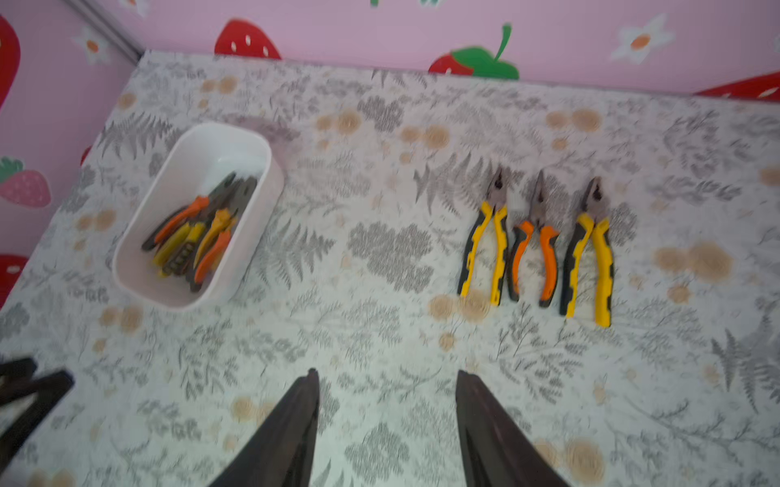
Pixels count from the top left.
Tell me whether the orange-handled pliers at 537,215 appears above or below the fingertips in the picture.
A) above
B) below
A
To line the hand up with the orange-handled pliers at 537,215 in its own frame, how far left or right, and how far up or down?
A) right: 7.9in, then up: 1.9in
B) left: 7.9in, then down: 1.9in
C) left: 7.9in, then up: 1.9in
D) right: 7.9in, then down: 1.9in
D
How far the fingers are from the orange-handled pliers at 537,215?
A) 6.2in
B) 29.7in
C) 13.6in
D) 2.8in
C
